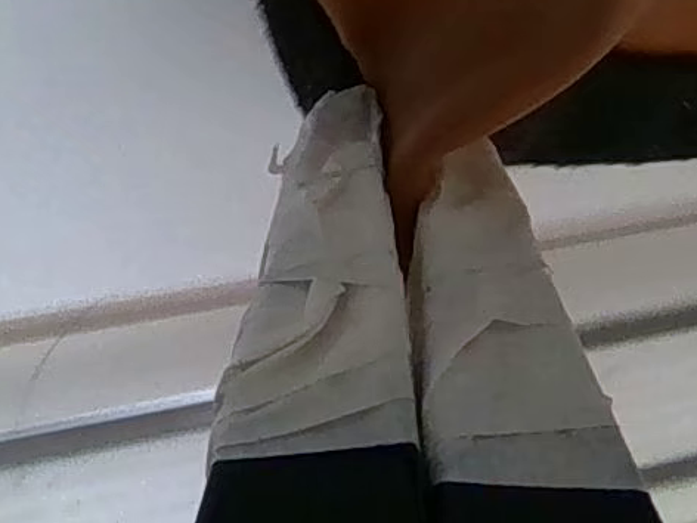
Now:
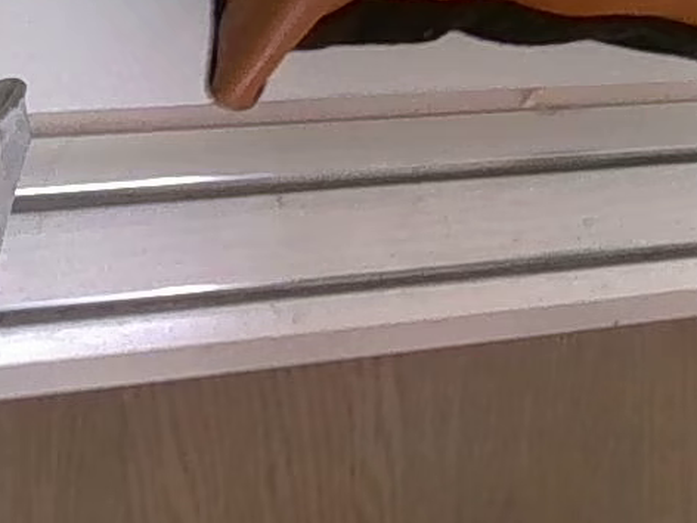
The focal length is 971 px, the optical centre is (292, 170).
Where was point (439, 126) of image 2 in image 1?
[636, 255]
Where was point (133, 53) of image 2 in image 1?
[143, 202]
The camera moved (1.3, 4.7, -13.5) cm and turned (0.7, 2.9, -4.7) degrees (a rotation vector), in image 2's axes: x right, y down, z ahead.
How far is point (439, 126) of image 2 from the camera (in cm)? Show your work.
Match in image 1: (636, 255)
Lens distortion: small
With the camera's turn undone = (636, 255) rotated by (-0.7, -2.9, 4.7) degrees = (574, 291)
Parallax in y = 291 - 126 = 165 px
Pixels from centre = 291 - 170 = 121 px
Depth = (focal length × move down - pixels from centre × move ahead) / parallax = (971 × 4.7 - 121 × (-13.5)) / 165 = (4563.7 - (-1633.5)) / 165 = 6197.2 / 165 = 37.6 cm
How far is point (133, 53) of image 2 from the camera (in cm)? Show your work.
Match in image 1: (143, 202)
Lens distortion: small
With the camera's turn undone = (143, 202) rotated by (-0.7, -2.9, 4.7) degrees = (90, 200)
Parallax in y = 200 - 53 = 147 px
Pixels from centre = 200 - 170 = 30 px
Depth = (focal length × move down - pixels from centre × move ahead) / parallax = (971 × 4.7 - 30 × (-13.5)) / 147 = (4563.7 - (-405)) / 147 = 4968.7 / 147 = 33.8 cm
